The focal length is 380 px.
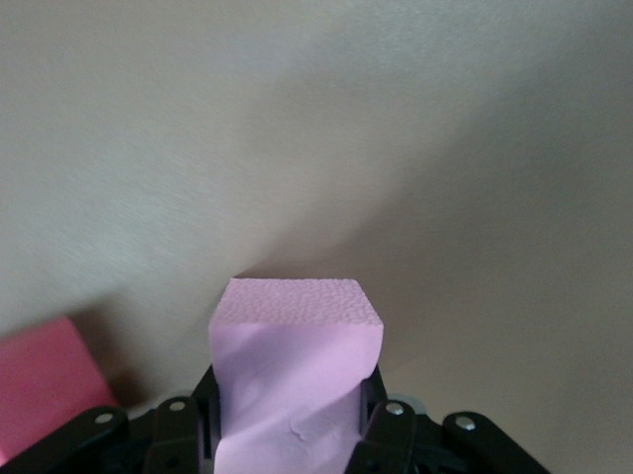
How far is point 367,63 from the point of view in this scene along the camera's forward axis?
0.545ft

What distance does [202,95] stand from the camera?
166 millimetres

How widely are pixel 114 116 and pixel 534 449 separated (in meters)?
0.279

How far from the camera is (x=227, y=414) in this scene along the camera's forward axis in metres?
0.135

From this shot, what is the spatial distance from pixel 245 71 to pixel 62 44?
76mm

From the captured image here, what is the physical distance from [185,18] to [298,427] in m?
0.170

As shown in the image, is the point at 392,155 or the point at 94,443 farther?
the point at 392,155

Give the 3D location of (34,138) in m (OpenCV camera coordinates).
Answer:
(-0.125, -0.045, 0.167)

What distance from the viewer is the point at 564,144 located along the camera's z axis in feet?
0.585

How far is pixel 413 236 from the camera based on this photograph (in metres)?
0.185

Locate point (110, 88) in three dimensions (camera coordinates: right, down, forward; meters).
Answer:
(-0.090, -0.066, 0.163)

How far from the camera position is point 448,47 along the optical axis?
166 millimetres

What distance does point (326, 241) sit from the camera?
18.3 cm

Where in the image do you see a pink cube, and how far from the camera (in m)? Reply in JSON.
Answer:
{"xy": [298, 355], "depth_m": 0.133}

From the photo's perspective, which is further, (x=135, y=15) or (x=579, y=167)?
(x=579, y=167)

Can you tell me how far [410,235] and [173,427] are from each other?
128mm

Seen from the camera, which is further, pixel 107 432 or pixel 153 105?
pixel 153 105

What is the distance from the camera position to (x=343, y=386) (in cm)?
13.8
